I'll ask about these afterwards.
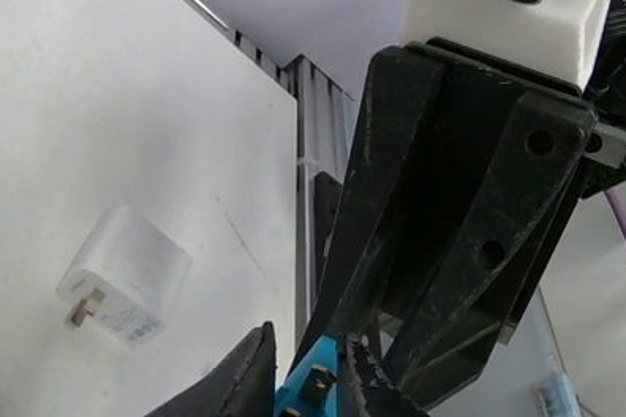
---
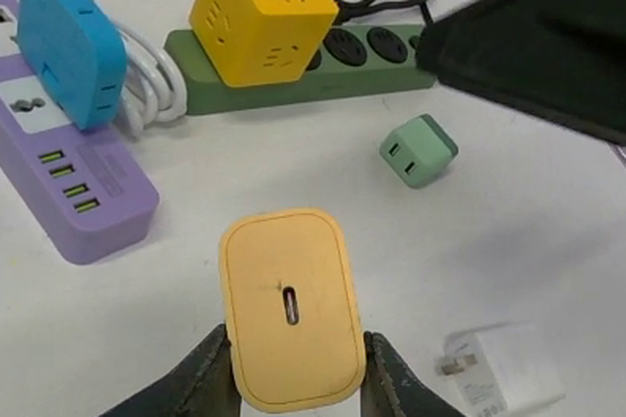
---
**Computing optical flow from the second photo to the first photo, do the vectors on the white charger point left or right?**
Left.

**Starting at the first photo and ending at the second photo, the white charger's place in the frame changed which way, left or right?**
Right.

